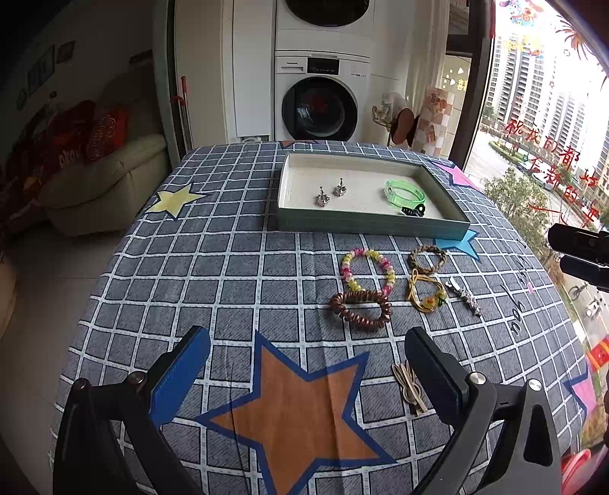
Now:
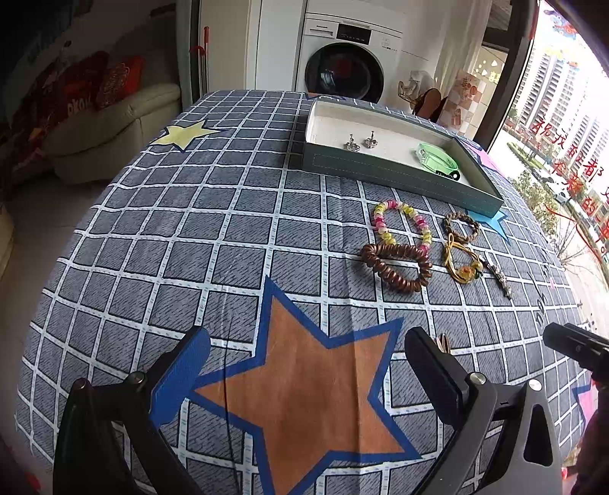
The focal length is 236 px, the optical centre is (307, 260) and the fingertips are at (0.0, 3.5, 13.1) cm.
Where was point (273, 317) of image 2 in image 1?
[263, 361]
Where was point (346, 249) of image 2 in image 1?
[318, 300]
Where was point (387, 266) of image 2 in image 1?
[352, 311]
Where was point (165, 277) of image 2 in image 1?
[177, 337]
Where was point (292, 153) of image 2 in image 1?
[270, 214]
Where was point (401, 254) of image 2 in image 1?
[364, 298]
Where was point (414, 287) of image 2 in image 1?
[377, 325]
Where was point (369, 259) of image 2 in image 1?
[336, 308]
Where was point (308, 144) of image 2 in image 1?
[281, 209]
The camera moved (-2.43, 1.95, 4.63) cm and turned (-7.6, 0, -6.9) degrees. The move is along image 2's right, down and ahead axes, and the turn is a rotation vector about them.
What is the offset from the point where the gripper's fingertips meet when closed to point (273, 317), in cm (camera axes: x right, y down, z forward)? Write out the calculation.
Same point in image 1: (263, 361)
Lens distortion: too large to triangulate
Estimated depth: about 15.5 cm
Right of the camera = (x - centre x) * depth / focal length = (273 - 307) * 15.5 / 236 = -2.2 cm
Down from the camera = (y - centre y) * depth / focal length = (317 - 260) * 15.5 / 236 = 3.7 cm
Offset = (right, down, depth) - fingertips = (-2.2, 3.7, 15.5) - (0.0, 3.5, 13.1) = (-2.2, 0.2, 2.4) cm
Between the fingers? no
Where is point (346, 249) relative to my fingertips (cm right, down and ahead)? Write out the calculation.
Same point in image 1: (318, 300)
Lens distortion: small
With the camera's turn undone = (318, 300) rotated by (7.6, 0, 6.9) degrees = (315, 269)
Disparity in x = 315 - 346 = -31 px
Pixels from centre = 315 - 307 = 8 px
Depth = (focal length * move right - pixels from centre * move ahead) / disparity = (236 * (-2.43) - 8 * 4.63) / (-31) = (-573.48 - 37.04) / (-31) = -610.52 / (-31) = 19.7 cm
Right of the camera = (x - centre x) * depth / focal length = (346 - 307) * 19.7 / 236 = 3.3 cm
Down from the camera = (y - centre y) * depth / focal length = (249 - 260) * 19.7 / 236 = -0.9 cm
Offset = (right, down, depth) - fingertips = (3.3, -0.9, 19.7) - (0.0, 3.5, 13.1) = (3.3, -4.4, 6.6) cm
Between the fingers? no
